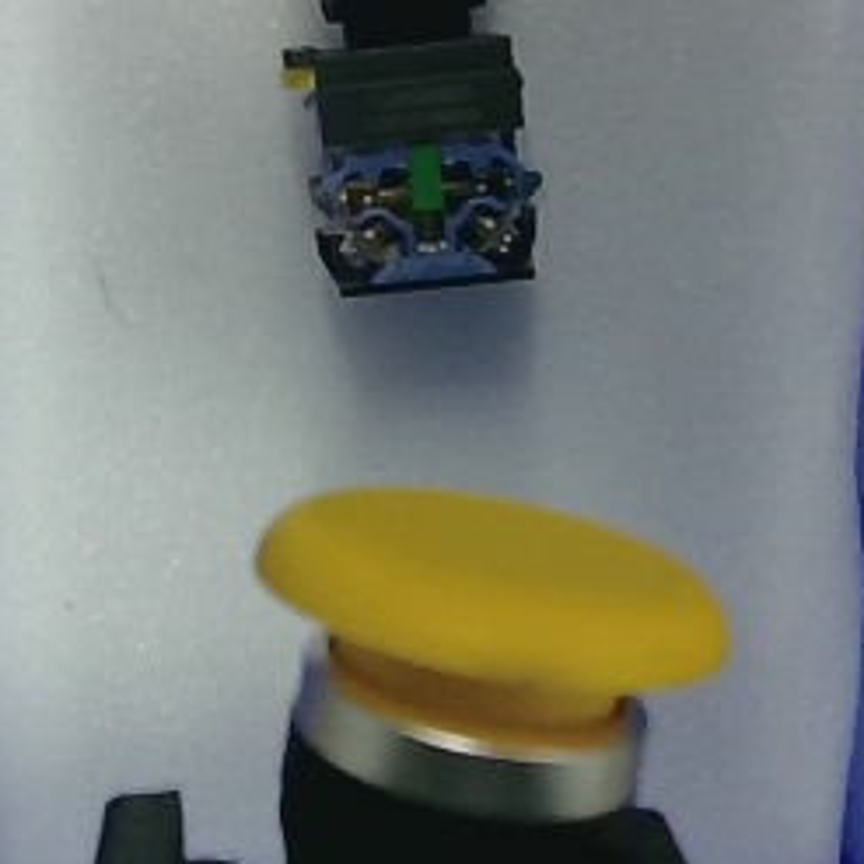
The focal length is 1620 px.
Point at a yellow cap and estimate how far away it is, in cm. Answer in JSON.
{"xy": [501, 620], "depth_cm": 13.2}
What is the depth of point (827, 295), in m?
0.291
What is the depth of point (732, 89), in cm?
28.6
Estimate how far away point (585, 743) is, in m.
0.131
